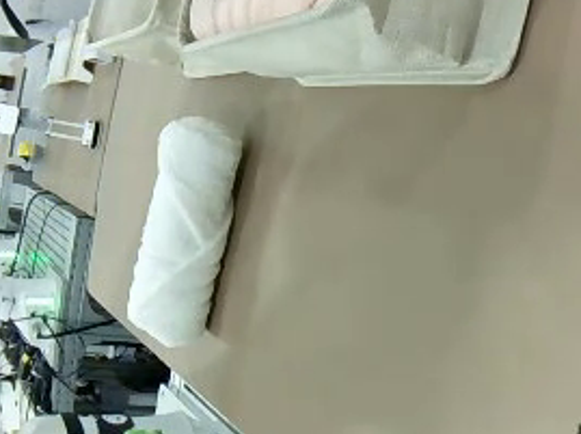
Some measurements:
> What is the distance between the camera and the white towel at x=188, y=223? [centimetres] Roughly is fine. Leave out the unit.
71
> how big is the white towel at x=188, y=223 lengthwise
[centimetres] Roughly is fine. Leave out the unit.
22
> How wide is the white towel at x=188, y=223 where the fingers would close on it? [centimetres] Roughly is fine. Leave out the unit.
8
